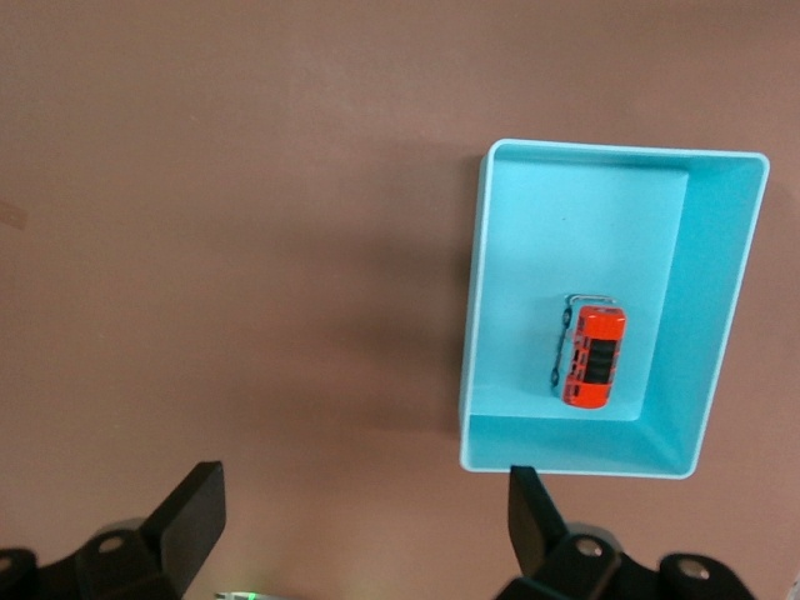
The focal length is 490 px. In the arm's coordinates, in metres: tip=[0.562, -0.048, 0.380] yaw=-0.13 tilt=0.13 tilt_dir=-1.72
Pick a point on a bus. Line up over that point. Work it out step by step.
Bus: pixel (593, 356)
Where the gripper would land: (390, 272)
Error right in the image ≈ 0.210 m
Error up in the image ≈ -0.081 m
Image right, in the arm's axes = (cos(yaw), sin(yaw)) = (cos(-0.13), sin(-0.13)) = (0.992, -0.130)
Image up, in the arm's axes = (-sin(yaw), cos(yaw)) = (0.130, 0.992)
Move = error right × image right + error up × image up = 0.210 × (0.992, -0.130) + (-0.081) × (0.130, 0.992) = (0.198, -0.108) m
Target = tip + move = (0.562, -0.048) + (0.198, -0.108) = (0.760, -0.156) m
Length of the move = √(0.198² + (-0.108)²) = 0.226 m
Lined up before moving (within 0.02 m)? 0.226 ≥ 0.02, so no
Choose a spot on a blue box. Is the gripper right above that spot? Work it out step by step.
Blue box: pixel (471, 313)
Where the gripper would land: (390, 272)
Error right in the image ≈ 0.080 m
Error up in the image ≈ -0.028 m
Image right, in the arm's axes = (cos(yaw), sin(yaw)) = (cos(-0.13), sin(-0.13)) = (0.992, -0.130)
Image up, in the arm's axes = (-sin(yaw), cos(yaw)) = (0.130, 0.992)
Move = error right × image right + error up × image up = 0.080 × (0.992, -0.130) + (-0.028) × (0.130, 0.992) = (0.076, -0.038) m
Target = tip + move = (0.562, -0.048) + (0.076, -0.038) = (0.638, -0.086) m
Length of the move = √(0.076² + (-0.038)²) = 0.085 m
Lined up (within 0.02 m)? 0.085 ≥ 0.02, so no
